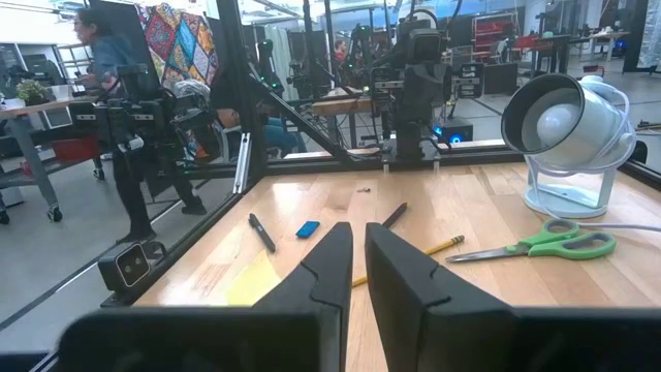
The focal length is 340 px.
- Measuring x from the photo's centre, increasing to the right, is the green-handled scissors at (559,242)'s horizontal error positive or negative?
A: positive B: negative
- A
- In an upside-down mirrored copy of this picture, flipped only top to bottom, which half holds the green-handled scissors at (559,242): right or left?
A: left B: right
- B
